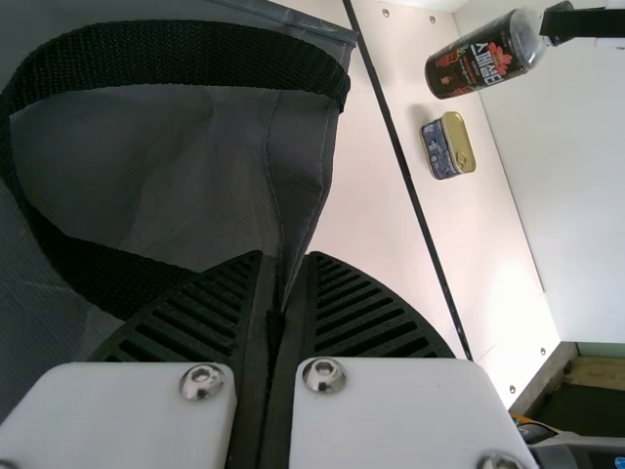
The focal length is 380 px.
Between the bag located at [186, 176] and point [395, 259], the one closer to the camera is the bag located at [186, 176].
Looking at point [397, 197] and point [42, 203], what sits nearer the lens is point [42, 203].
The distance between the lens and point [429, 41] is 0.689 m.
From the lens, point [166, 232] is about 0.249 m away.
